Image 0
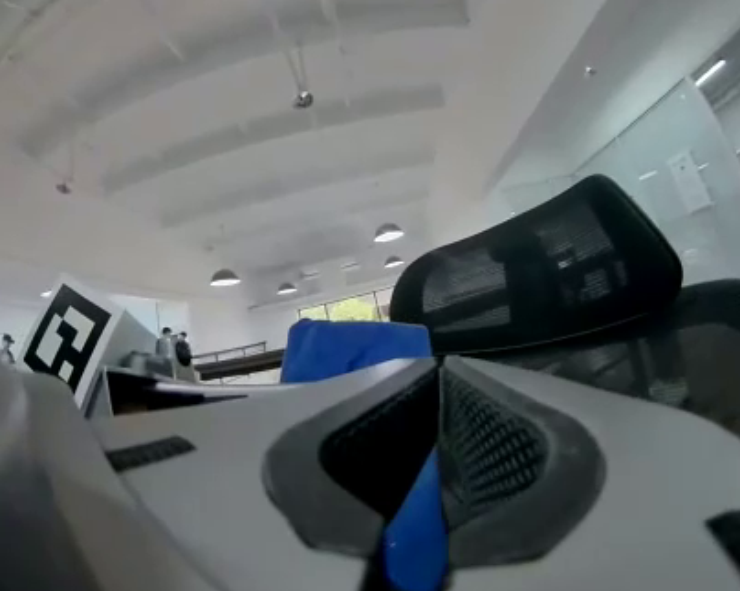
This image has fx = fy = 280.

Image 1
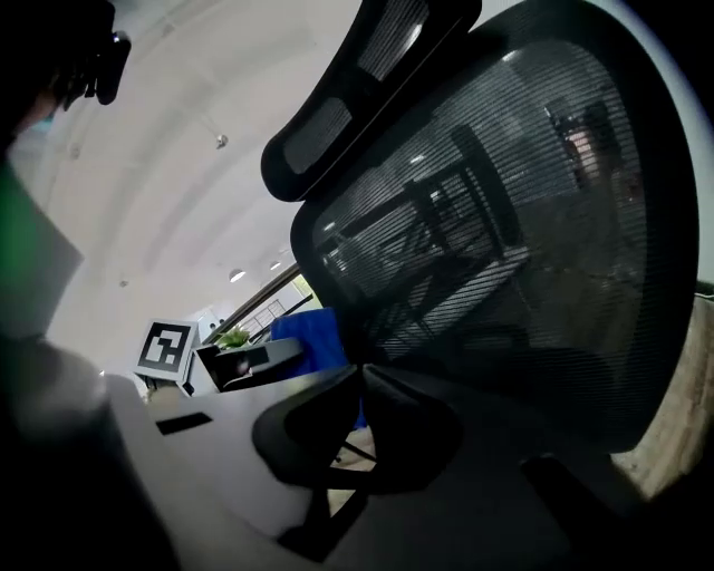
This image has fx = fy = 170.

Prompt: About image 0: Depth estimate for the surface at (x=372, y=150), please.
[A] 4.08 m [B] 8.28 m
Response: A

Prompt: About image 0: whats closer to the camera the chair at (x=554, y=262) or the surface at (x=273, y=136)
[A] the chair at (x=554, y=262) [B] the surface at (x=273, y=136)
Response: A

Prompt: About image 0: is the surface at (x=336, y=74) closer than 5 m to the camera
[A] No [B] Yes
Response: B

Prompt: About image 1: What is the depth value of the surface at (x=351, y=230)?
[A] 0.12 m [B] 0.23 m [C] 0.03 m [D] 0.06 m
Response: B

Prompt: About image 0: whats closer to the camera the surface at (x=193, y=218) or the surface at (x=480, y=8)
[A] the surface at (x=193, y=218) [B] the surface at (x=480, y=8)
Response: B

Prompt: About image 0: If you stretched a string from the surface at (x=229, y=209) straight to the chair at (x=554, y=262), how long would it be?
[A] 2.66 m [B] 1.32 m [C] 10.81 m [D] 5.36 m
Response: D

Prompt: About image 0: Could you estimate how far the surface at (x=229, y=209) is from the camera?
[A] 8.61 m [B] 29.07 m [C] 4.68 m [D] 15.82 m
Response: C

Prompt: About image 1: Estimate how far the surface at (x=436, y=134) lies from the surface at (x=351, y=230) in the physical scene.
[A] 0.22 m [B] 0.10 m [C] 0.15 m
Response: C

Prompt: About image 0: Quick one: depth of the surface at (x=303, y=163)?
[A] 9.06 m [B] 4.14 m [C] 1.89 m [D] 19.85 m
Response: B

